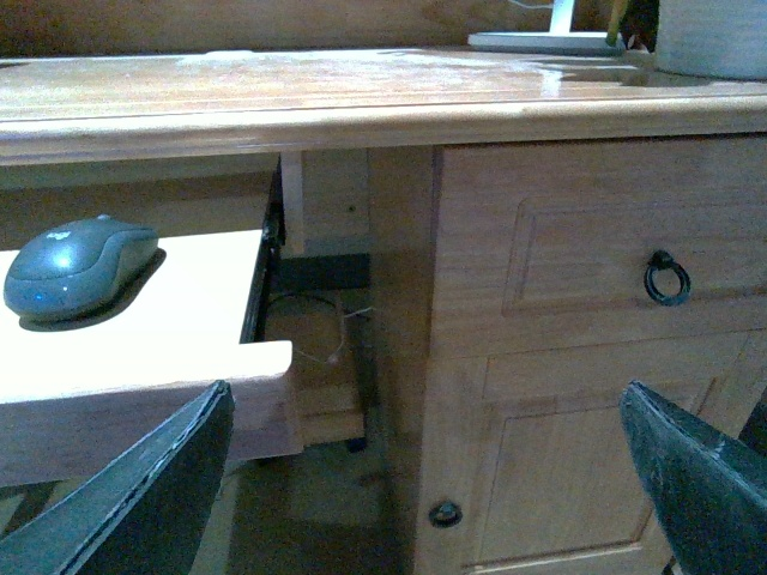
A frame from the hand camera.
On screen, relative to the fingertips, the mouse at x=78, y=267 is higher.
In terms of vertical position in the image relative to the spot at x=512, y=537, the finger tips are further up.
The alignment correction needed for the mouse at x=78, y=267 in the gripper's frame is 16.4 centimetres to the left and 4.0 centimetres down.
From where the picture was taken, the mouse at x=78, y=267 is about 24.2 centimetres away.
